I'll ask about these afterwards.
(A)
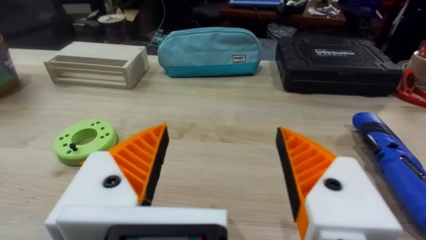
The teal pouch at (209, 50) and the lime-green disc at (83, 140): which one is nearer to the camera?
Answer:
lime-green disc
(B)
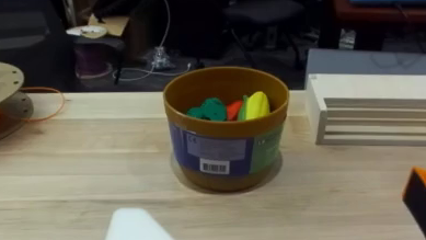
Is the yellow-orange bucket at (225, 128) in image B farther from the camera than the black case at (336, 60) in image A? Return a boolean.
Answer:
False
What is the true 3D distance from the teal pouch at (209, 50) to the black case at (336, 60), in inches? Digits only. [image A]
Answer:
10.6
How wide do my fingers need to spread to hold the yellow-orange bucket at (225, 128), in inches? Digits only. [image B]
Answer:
4.7
